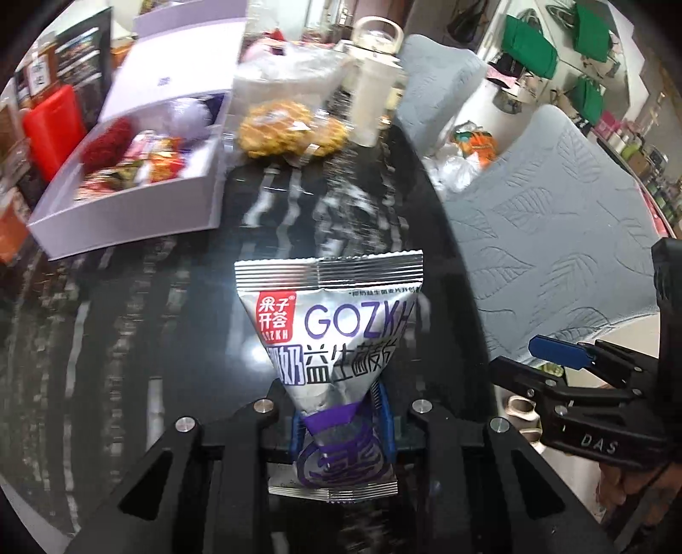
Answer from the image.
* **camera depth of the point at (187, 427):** 6.3 cm
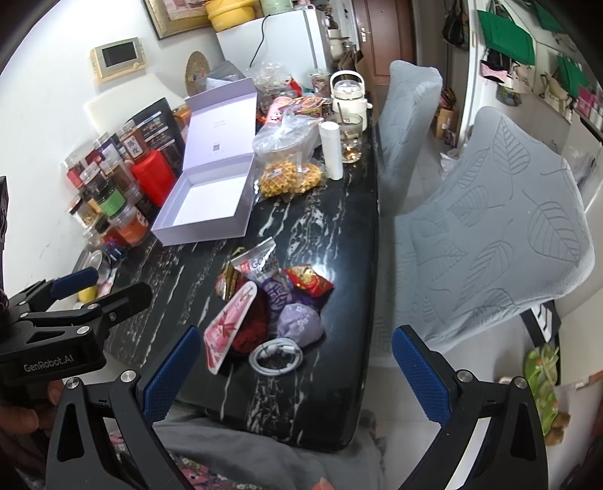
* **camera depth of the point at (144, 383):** 6.0 cm
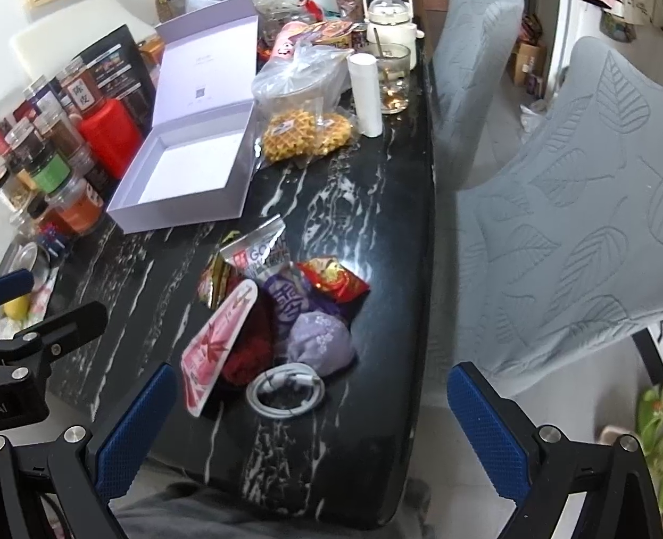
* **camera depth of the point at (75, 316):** 11.3 cm
